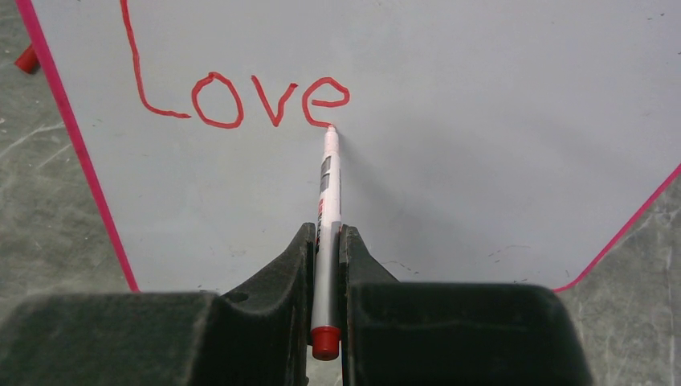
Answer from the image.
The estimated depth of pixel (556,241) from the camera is 30.9 cm.
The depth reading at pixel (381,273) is 9.6 cm.
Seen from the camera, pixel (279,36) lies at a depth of 17.1 cm.
